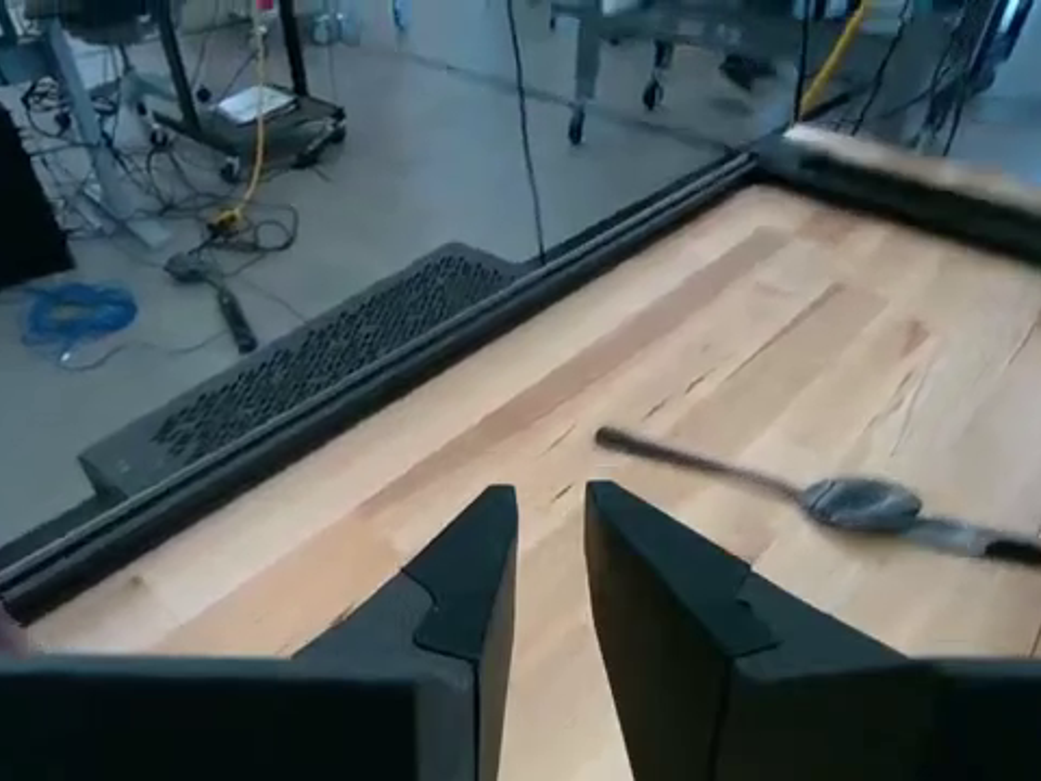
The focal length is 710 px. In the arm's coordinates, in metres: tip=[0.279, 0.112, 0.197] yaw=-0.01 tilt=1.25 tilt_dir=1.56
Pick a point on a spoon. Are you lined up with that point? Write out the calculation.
Spoon: at (872, 508)
Spot straight below the gripper: below the image
Error right in the image ~ 0.195 m
Error up in the image ~ 0.183 m
Image right, in the arm's axes = (cos(yaw), sin(yaw)) = (cos(-0.01), sin(-0.01)) = (1.000, -0.010)
Image up, in the arm's axes = (-sin(yaw), cos(yaw)) = (0.010, 1.000)
Move = error right * image right + error up * image up = 0.195 * (1.000, -0.010) + 0.183 * (0.010, 1.000) = (0.197, 0.181) m
Target = tip + move = (0.279, 0.112) + (0.197, 0.181) = (0.476, 0.293) m
Distance to move = sqrt(0.197**2 + 0.181**2) = 0.268 m
Lined up (within 0.02 m)? 0.268 >= 0.02, so no
